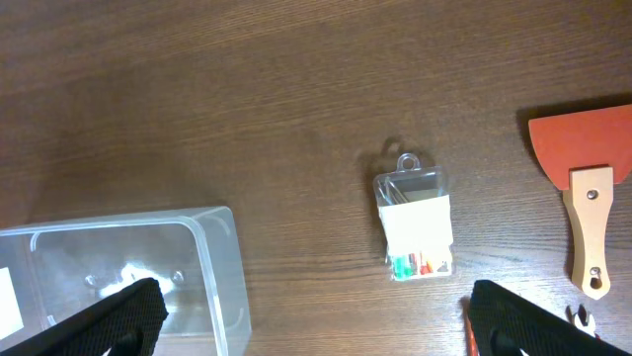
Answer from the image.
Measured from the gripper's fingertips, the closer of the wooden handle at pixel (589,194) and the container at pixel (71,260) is the wooden handle.
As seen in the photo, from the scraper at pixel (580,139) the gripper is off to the left.
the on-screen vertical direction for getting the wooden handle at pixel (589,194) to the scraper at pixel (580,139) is up
